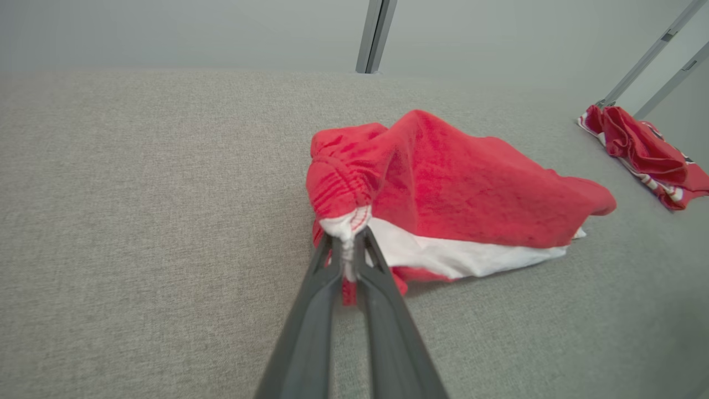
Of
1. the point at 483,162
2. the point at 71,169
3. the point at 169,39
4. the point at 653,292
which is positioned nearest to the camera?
the point at 483,162

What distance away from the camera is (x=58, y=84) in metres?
0.260

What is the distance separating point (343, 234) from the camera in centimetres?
9.2

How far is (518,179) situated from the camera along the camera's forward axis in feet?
0.595

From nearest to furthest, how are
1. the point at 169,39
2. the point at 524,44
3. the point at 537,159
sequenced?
the point at 537,159, the point at 169,39, the point at 524,44

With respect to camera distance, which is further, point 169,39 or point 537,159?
point 169,39

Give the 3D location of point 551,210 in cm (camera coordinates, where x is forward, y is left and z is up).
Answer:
(19.5, -14.4, 0.1)

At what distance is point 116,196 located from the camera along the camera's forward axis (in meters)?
0.187

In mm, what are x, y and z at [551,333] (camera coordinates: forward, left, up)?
(200, -149, -92)

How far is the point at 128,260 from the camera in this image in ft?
0.534

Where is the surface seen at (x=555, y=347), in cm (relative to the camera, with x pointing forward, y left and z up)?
(19.5, -14.9, -10.0)

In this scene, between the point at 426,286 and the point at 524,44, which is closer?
the point at 426,286

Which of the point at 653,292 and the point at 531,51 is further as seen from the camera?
the point at 531,51

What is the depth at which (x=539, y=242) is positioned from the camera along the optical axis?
20.6 cm

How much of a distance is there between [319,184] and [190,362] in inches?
4.88

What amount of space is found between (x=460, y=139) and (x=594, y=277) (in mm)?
203

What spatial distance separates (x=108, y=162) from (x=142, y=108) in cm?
8.0

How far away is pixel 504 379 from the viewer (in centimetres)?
17.5

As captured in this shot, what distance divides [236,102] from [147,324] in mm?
227

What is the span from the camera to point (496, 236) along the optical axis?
19.1 centimetres

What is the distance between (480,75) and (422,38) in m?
0.248

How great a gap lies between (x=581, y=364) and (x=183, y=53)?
2.535ft

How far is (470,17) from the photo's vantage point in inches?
26.33
